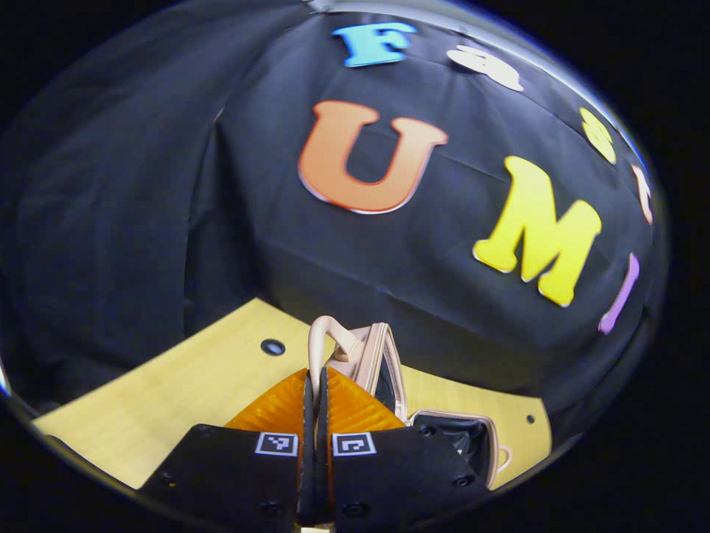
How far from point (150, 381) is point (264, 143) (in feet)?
1.890

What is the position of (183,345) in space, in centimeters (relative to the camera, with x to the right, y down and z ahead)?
(-29.7, 16.1, 31.1)

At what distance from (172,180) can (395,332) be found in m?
0.642

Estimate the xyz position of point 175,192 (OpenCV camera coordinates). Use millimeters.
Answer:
(-393, -195, 386)

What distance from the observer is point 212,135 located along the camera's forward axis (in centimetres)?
40.3

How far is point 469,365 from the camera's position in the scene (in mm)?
506

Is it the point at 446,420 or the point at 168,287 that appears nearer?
the point at 446,420

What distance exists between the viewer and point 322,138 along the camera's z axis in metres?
0.433

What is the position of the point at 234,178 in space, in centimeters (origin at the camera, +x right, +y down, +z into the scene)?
(-27.4, -23.5, 45.7)

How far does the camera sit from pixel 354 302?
506 mm

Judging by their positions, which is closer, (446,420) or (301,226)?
(446,420)

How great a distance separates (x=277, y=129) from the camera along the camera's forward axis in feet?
1.403

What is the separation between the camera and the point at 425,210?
0.434 meters

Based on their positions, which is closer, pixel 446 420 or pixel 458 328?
pixel 446 420

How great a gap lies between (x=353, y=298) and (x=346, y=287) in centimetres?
3.2

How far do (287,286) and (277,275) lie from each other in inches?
1.47

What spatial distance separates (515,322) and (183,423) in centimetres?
66.4

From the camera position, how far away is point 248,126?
1.350 feet

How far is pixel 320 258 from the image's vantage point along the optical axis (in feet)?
1.604

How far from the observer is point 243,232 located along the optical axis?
501mm

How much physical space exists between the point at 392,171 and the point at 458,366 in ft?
1.784
